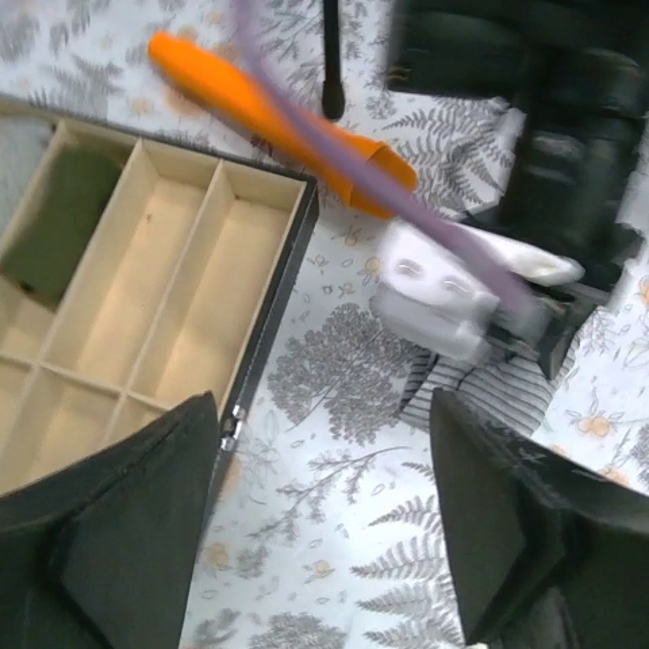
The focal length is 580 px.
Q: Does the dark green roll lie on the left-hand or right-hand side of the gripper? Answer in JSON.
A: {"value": "left"}
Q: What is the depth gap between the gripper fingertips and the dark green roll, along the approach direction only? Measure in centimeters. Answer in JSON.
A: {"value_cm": 19.1}
